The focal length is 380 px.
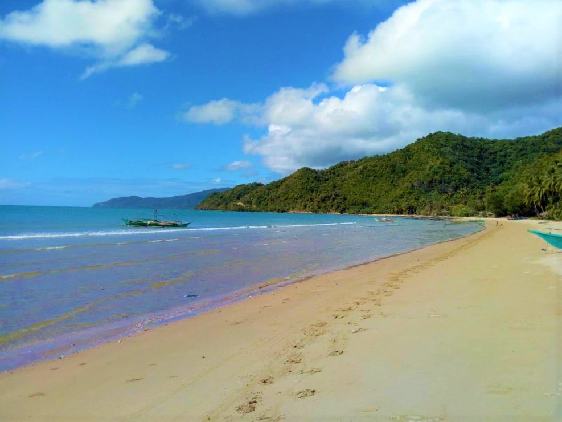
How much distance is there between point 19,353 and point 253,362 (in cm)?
466

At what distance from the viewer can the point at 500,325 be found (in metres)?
6.25

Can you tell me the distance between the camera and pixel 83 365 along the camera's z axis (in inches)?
249

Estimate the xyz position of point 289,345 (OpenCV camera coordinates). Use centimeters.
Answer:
(15, 232, 654)

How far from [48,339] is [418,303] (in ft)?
27.0

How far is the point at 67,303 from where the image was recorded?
11.0m

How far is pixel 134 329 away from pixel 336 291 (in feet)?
19.8

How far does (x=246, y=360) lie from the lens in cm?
598

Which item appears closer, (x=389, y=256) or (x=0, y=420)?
(x=0, y=420)

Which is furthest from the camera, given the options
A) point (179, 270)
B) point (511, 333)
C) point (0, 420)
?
point (179, 270)

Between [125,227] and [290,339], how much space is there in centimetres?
5676

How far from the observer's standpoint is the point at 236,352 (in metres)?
6.44

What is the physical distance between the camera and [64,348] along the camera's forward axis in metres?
7.35

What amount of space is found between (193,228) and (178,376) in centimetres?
5552

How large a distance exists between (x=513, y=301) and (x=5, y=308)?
41.5 ft

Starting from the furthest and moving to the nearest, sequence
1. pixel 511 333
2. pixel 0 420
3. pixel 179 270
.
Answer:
pixel 179 270 > pixel 511 333 > pixel 0 420

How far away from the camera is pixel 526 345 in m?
5.18

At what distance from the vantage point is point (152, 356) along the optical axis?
21.6ft

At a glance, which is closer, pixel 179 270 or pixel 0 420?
pixel 0 420

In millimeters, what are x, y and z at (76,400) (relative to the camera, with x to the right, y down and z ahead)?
(-2700, 2494, 4973)

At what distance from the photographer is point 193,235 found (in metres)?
43.0

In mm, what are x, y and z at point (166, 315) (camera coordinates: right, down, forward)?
(-2944, 2673, 9711)

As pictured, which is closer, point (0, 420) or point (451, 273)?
point (0, 420)
